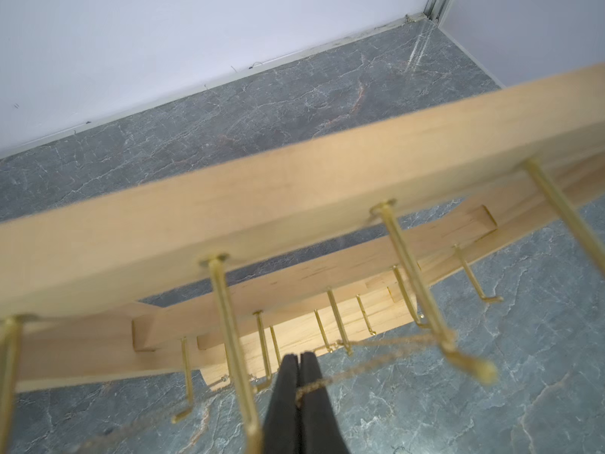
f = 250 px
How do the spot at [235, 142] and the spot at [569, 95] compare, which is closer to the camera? The spot at [569, 95]
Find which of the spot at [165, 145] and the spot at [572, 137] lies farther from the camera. The spot at [165, 145]
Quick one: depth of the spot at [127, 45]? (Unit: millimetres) 376mm
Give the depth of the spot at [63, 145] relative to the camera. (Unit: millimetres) 388mm
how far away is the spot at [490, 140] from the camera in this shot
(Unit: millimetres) 62mm
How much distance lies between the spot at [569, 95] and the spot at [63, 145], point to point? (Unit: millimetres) 560mm
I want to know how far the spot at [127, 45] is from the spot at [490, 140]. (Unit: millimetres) 505mm
